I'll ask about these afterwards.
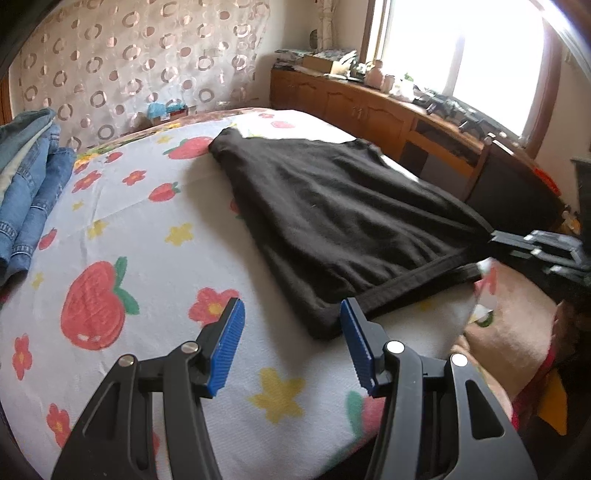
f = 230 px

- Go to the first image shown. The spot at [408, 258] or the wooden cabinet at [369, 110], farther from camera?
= wooden cabinet at [369, 110]
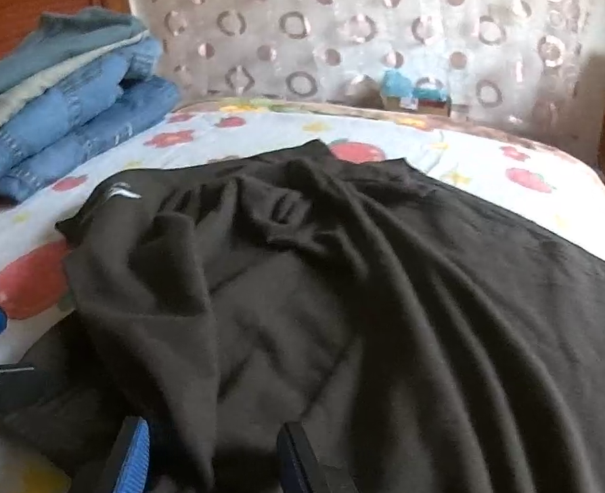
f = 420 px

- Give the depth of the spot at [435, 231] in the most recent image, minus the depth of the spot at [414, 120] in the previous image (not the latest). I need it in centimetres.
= -71.8
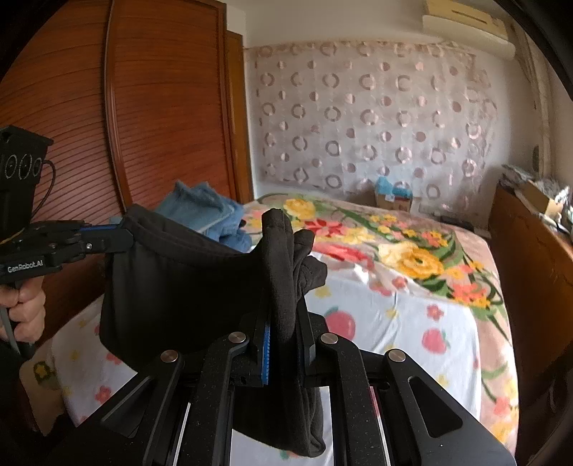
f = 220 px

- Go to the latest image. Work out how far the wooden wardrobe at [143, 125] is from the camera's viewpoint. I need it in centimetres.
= 71.5
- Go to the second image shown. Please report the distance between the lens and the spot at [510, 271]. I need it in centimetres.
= 21.4
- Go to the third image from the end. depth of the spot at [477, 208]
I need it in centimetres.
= 69.7
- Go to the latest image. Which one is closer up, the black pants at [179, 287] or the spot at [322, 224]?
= black pants at [179, 287]
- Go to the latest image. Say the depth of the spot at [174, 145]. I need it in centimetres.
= 89.0
